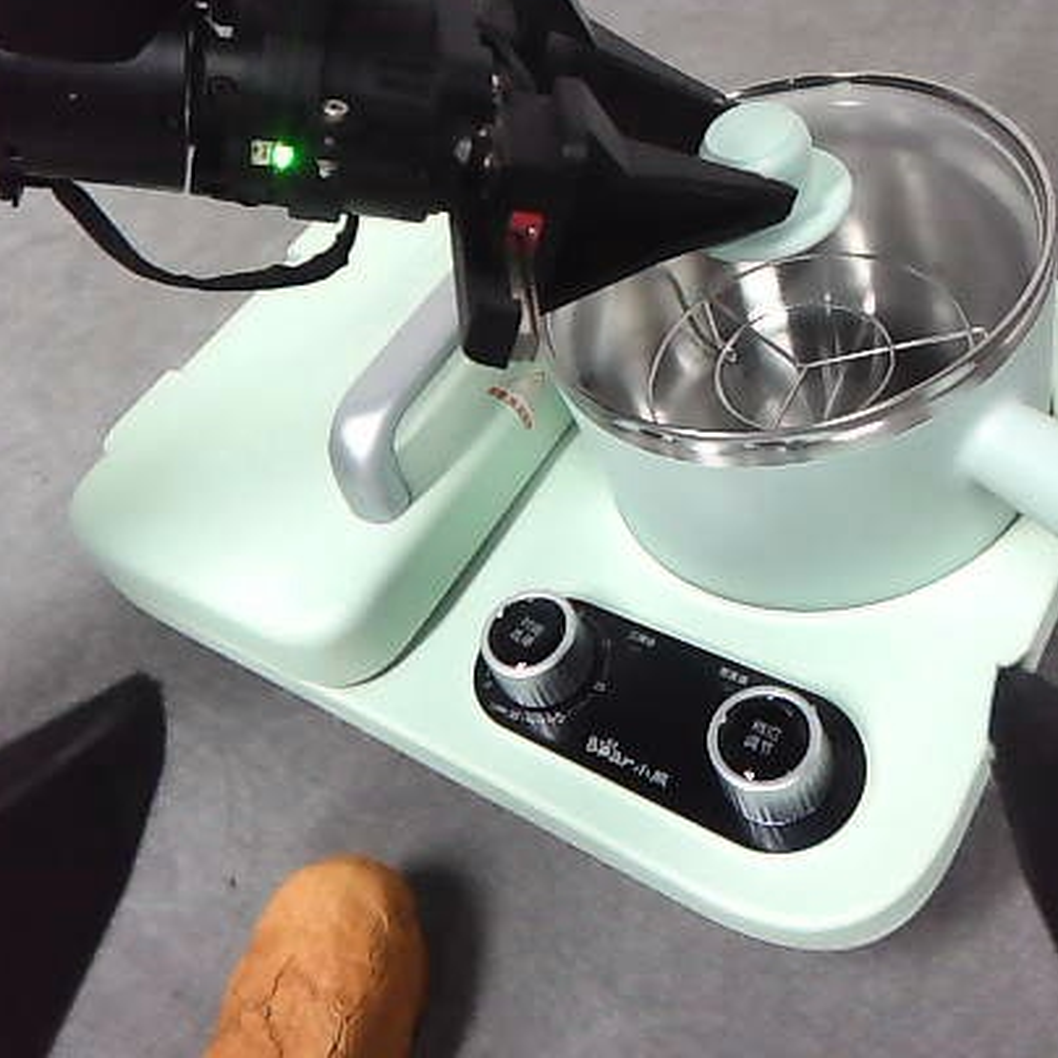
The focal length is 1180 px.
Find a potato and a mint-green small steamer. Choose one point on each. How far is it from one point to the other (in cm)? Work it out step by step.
Potato: at (323, 965), depth: about 35.9 cm
Mint-green small steamer: at (818, 511), depth: about 33.8 cm
Gap across the image: about 20.1 cm
Depth gap = 35.9 - 33.8 = 2.1 cm
Straight-line distance = sqrt(gap across the image^2 + depth gap^2) = sqrt(20.1^2 + 2.1^2) = 20.2 cm
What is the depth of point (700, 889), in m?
0.331
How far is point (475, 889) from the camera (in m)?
0.410
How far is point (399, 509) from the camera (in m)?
0.409
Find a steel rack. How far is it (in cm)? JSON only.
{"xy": [792, 362], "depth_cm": 40.0}
